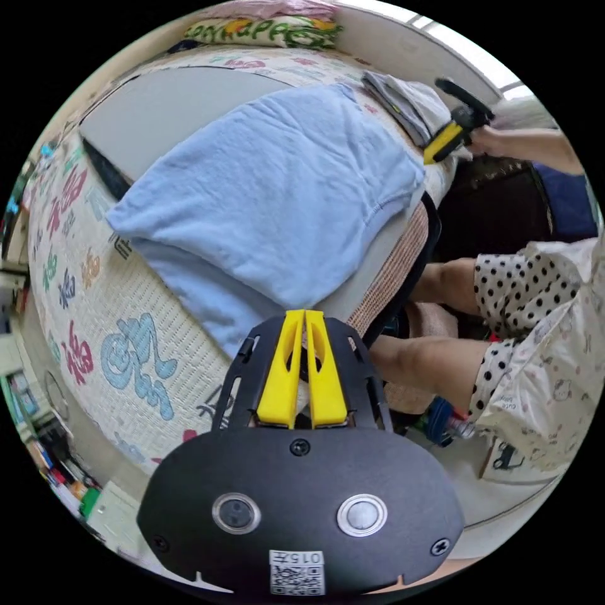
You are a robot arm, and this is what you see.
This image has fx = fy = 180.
- What's the range from the camera to the point at (397, 224)? (Unit: cm) Round it.
- 37 centimeters
- How long would a straight line from the point at (192, 411) to the point at (299, 248) be? (Unit: cm) Round it.
- 38 centimeters
- Could you estimate how far the point at (321, 229) is from the camera? (Unit: cm) Round it.
- 33 centimeters
- Find the real distance, not the image one, between the point at (397, 224) and the point at (337, 264). (Unit: cm) Round it.
- 21 centimeters
- Please give distance of the point at (389, 236) from the point at (172, 410). (Unit: cm) Round it.
- 61 centimeters
- depth from camera for the point at (337, 264)
(Unit: cm) Round it.
- 33 centimeters
- For this image, determine the depth of the point at (299, 248). (Unit: cm) Round it.
- 32 centimeters
- How much distance separates the camera from the point at (172, 410)? (Unit: cm) Round it.
- 26 centimeters
